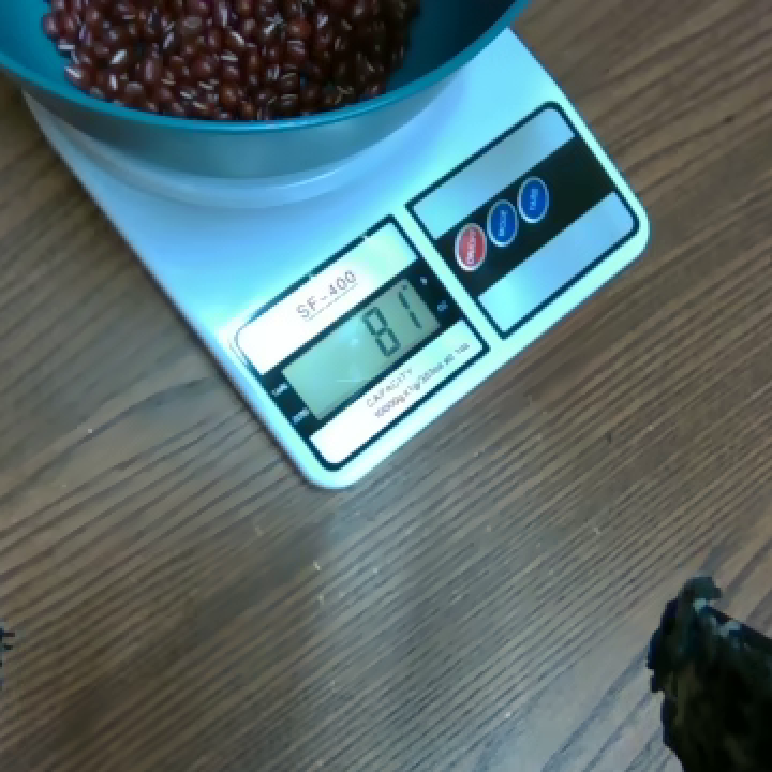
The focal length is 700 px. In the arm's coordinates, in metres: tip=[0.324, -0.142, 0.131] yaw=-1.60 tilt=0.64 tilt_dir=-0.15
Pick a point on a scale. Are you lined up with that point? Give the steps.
Scale: at (550, 119)
Spot straight below the gripper: (299, 562)
Offset right in the picture: about 0.084 m
Offset up in the picture: about 0.151 m
Picture right, in the arm's axes = (cos(yaw), sin(yaw)) = (cos(-1.60), sin(-1.60)) = (-0.029, -1.000)
Picture up, in the arm's axes = (-sin(yaw), cos(yaw)) = (1.000, -0.029)
Move = offset right * picture right + offset up * picture up = 0.084 * (-0.029, -1.000) + 0.151 * (1.000, -0.029) = (0.149, -0.088) m
Goal = tip + move = (0.324, -0.142) + (0.149, -0.088) = (0.473, -0.230) m
Distance to move = sqrt(0.149^2 + (-0.088)^2) = 0.173 m
Lined up (within 0.02 m)? 0.173 >= 0.02, so no
